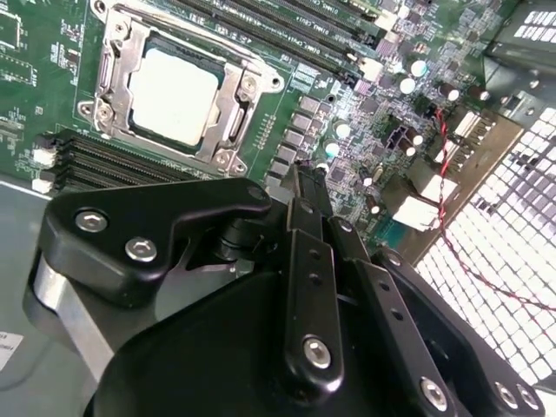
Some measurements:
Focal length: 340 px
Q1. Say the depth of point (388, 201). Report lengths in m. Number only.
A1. 0.210

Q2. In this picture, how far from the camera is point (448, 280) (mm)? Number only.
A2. 179

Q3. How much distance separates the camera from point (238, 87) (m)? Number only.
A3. 0.184

